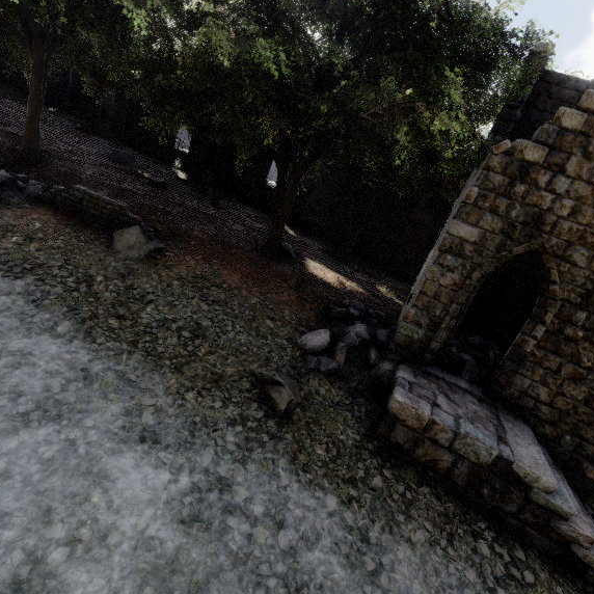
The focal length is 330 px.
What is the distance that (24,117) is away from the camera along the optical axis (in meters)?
18.7

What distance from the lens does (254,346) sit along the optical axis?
8783 millimetres

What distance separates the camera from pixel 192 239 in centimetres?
1195

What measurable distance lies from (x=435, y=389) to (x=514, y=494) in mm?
2532

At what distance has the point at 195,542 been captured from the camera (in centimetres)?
498

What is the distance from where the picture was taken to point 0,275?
7.97 meters

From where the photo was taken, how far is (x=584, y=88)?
10858 mm

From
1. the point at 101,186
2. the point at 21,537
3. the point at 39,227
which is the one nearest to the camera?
the point at 21,537

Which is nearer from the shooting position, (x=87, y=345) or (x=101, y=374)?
(x=101, y=374)

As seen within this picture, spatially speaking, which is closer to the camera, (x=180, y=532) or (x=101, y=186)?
(x=180, y=532)

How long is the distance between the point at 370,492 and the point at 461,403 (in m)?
3.30

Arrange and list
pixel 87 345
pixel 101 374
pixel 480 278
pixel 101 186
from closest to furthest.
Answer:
pixel 101 374 → pixel 87 345 → pixel 480 278 → pixel 101 186

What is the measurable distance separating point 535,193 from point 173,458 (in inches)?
368

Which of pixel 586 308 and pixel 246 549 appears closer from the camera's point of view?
pixel 246 549

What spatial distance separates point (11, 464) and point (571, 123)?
1199 centimetres

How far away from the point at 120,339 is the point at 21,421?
234cm

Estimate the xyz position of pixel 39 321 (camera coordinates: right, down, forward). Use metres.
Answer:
(-5.46, 0.52, 7.28)

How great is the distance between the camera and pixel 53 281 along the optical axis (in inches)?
326

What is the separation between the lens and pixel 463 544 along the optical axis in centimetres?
628

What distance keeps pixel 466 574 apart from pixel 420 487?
1.52m

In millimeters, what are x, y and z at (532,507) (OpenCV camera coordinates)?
(4788, 4276, 6599)

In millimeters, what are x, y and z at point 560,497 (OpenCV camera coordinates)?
(5243, 3999, 6437)

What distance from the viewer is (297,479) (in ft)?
20.6
